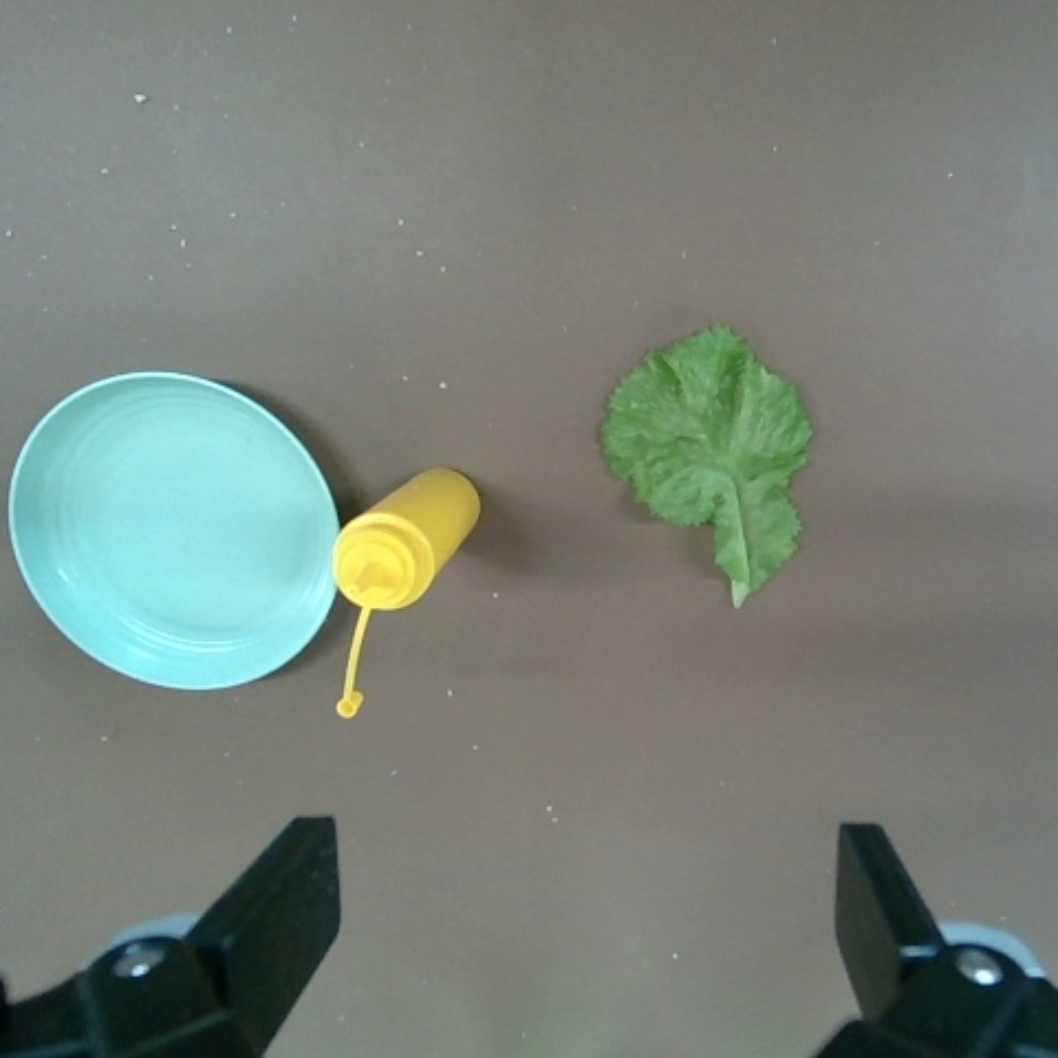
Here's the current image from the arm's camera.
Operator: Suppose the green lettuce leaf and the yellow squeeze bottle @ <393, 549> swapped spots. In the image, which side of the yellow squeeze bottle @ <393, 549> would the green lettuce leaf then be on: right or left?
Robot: Left.
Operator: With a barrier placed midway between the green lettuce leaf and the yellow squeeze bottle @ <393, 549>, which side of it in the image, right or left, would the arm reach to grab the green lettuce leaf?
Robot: Right.
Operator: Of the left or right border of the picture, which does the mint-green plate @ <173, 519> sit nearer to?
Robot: Left.
